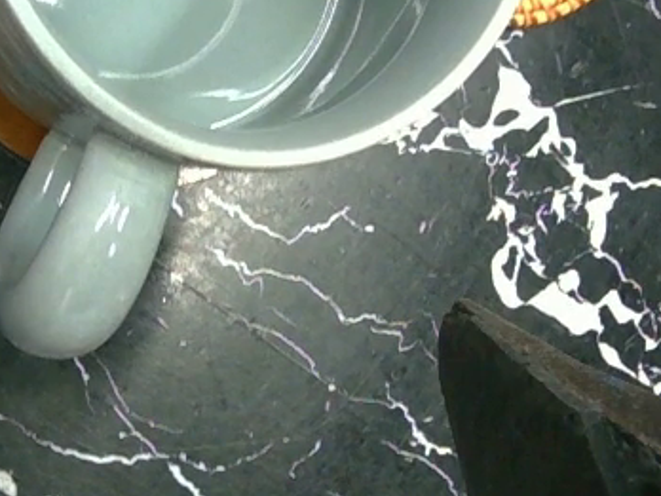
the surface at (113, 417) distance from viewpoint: 217 mm
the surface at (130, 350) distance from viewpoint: 216 mm
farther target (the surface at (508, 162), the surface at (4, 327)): The surface at (508, 162)
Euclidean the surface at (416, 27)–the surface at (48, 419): 136 mm
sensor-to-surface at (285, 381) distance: 238 mm
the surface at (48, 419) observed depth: 209 mm
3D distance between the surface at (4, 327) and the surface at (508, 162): 174 mm
